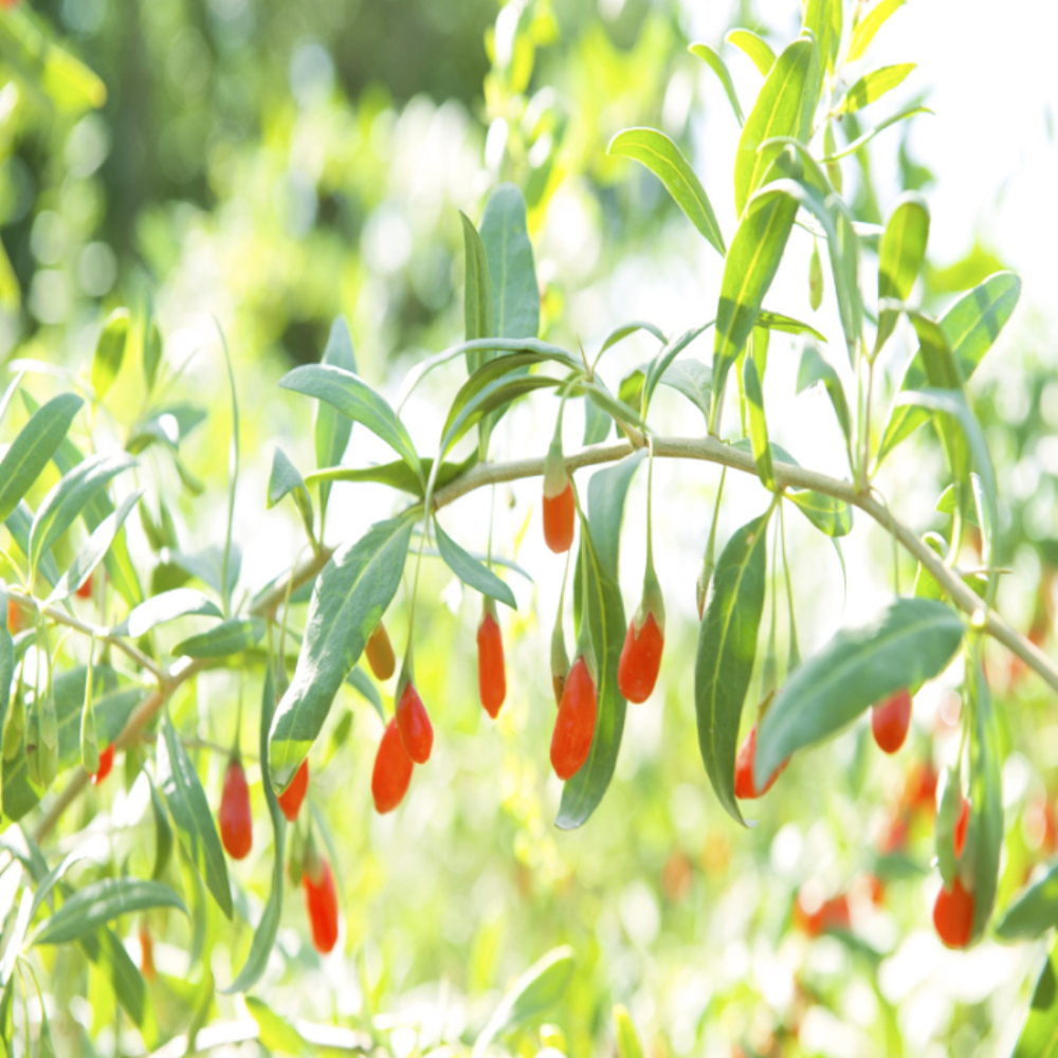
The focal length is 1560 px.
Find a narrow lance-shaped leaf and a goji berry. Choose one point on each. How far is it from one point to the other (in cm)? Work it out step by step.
Narrow lance-shaped leaf: at (728, 655), depth ≈ 22.4 cm
Goji berry: at (236, 812), depth ≈ 24.6 cm
Offset in the image plane ≈ 7.9 cm
Depth offset = 24.6 - 22.4 = 2.2 cm
Distance = √(offset in the image plane² + depth offset²) = √(7.9² + 2.2²) = 8.2 cm
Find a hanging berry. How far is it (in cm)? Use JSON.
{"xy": [491, 661], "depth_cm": 23.2}
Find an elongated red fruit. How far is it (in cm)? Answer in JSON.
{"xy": [575, 722], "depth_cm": 22.0}
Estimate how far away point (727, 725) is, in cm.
22.3
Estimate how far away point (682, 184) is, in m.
0.239
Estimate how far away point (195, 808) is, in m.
0.239
